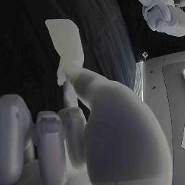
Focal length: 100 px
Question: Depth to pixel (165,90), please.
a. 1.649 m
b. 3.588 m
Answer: a

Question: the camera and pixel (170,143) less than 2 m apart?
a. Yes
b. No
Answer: a

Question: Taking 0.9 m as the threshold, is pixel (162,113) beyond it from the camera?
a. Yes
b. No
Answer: a

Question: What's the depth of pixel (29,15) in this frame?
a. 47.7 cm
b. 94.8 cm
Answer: a

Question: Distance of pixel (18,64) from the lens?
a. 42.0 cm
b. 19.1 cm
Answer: a

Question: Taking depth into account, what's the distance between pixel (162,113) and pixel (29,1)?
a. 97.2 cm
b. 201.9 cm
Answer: b

